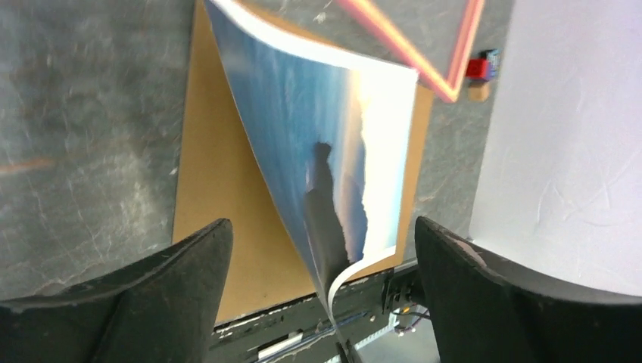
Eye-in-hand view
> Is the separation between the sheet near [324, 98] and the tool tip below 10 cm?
no
